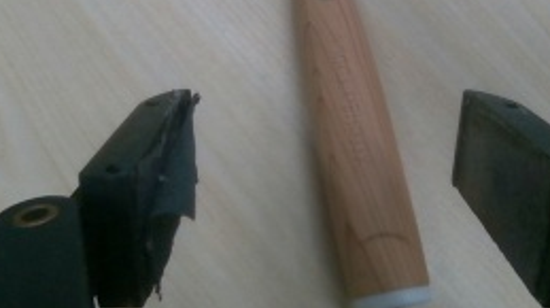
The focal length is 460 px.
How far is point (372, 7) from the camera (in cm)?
17.4
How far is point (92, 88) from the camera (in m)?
0.155
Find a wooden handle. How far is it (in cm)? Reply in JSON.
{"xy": [353, 143], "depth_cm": 13.5}
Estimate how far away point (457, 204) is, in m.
0.153
